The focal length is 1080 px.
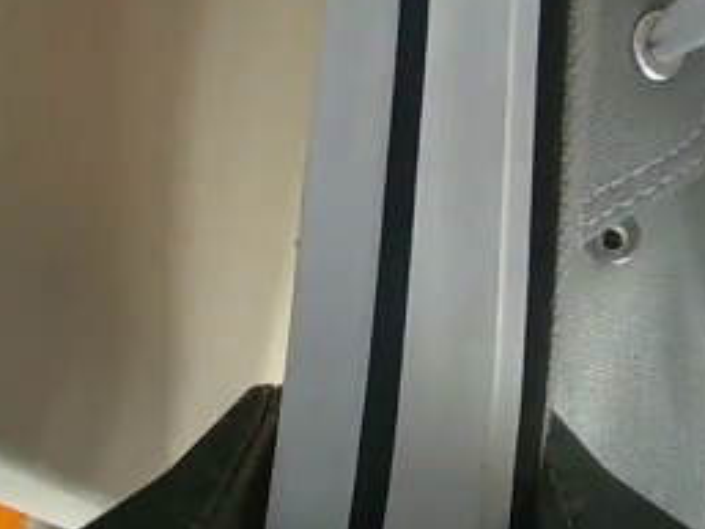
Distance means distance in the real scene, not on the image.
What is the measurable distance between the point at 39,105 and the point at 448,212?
66mm

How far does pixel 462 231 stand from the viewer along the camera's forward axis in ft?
0.329

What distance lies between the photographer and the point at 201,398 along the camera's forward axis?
17.0cm

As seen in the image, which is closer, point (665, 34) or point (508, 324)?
point (508, 324)

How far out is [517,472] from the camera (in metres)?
0.101

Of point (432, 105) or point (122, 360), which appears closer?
point (432, 105)

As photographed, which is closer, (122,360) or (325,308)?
(325,308)

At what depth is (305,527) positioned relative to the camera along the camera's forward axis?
9.8 centimetres

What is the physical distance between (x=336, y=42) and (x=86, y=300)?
0.062 meters

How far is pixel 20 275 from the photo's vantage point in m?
0.138

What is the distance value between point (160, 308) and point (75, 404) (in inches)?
0.85

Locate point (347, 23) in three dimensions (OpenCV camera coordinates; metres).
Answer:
(0.000, -0.024, 0.105)

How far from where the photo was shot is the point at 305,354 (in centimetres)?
10.1

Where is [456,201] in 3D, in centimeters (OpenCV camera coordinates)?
(1.0, -0.6, 10.1)

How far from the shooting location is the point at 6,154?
0.135 metres

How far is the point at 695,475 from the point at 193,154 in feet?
0.294

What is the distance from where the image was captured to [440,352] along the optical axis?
0.099 meters

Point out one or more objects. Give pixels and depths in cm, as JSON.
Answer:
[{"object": "grey sneaker", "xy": [700, 138], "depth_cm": 14.2}]
